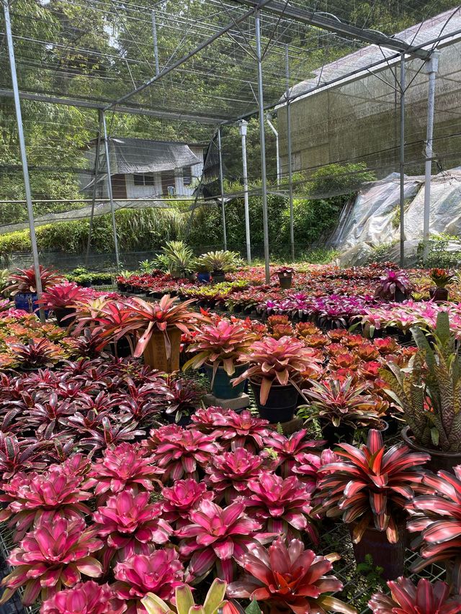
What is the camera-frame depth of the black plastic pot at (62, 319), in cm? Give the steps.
Edge pixels: (53, 310), (75, 310)
Physical size across the line of sight ≈ 21.0 cm
Size in the image = 75 - 53 = 22 px
Focal length ≈ 420 px
Distance from the camera = focal length × physical size / size in the image = 420 × 21.0 / 22 = 400.9 cm
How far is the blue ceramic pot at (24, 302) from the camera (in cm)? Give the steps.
Edge pixels: (14, 301), (37, 301)
Physical size across the line of sight ≈ 30.8 cm
Size in the image = 37 - 14 = 23 px
Distance from the camera = focal length × physical size / size in the image = 420 × 30.8 / 23 = 562.4 cm
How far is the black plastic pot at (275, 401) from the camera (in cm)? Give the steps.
Edge pixels: (253, 395), (299, 395)
Physical size across the line of sight ≈ 23.3 cm
Size in the image = 299 - 253 = 46 px
Distance from the camera = focal length × physical size / size in the image = 420 × 23.3 / 46 = 212.7 cm
